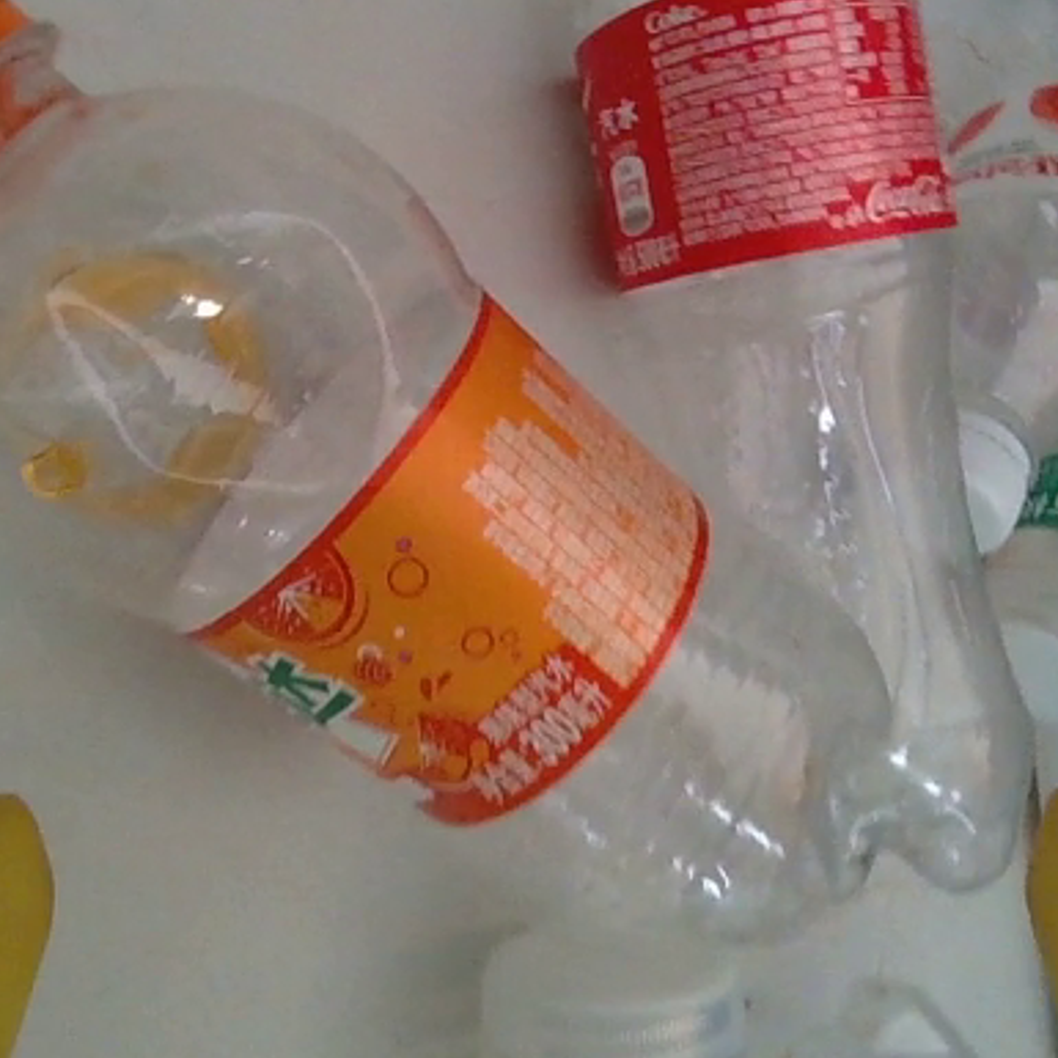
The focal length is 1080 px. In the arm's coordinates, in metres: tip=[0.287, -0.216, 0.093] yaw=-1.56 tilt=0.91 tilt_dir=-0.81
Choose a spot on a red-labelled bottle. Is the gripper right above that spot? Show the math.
Red-labelled bottle: at (765, 119)
Where the gripper would land: (164, 753)
Error right in the image ≈ 0.073 m
Error up in the image ≈ 0.095 m
Image right, in the arm's axes = (cos(yaw), sin(yaw)) = (cos(-1.56), sin(-1.56)) = (0.011, -1.000)
Image up, in the arm's axes = (-sin(yaw), cos(yaw)) = (1.000, 0.011)
Move = error right * image right + error up * image up = 0.073 * (0.011, -1.000) + 0.095 * (1.000, 0.011) = (0.096, -0.072) m
Goal = tip + move = (0.287, -0.216) + (0.096, -0.072) = (0.383, -0.288) m
Length of the move = sqrt(0.096^2 + (-0.072)^2) = 0.120 m
Lined up (within 0.02 m)? 0.120 >= 0.02, so no
